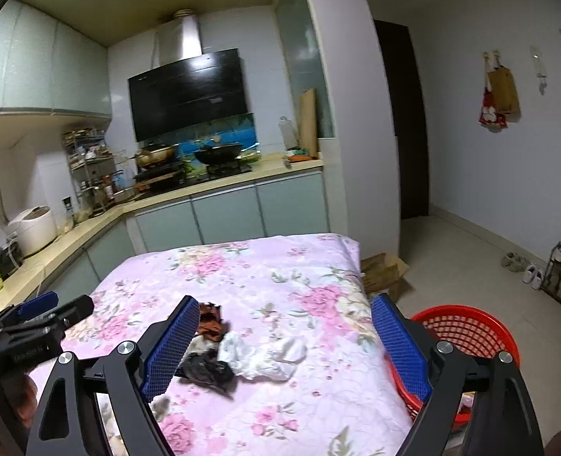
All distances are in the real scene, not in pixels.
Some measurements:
Q: distance between the point at (174, 229) and the point at (460, 141)?

The straight-line distance between the point at (174, 229) and the point at (460, 141) is 234 cm.

i need the depth for the point at (150, 176)

From where the picture was taken, the point at (150, 176) is about 131 cm away.

For the log: distance between the point at (150, 176) and the point at (110, 266)?

Measured point to point, the point at (150, 176) and the point at (110, 266) are 61 cm apart.

Say the depth of the point at (303, 280).

Measured from the camera, the point at (303, 280) is 45 cm away.

Which has more distance from the camera: the point at (330, 136) or the point at (174, 229)?

Between the point at (330, 136) and the point at (174, 229), the one that lies farther from the camera is the point at (174, 229).

Which object, the point at (460, 141) or the point at (129, 242), has more distance to the camera?

Of the point at (460, 141) and the point at (129, 242), the one sitting further away is the point at (460, 141).

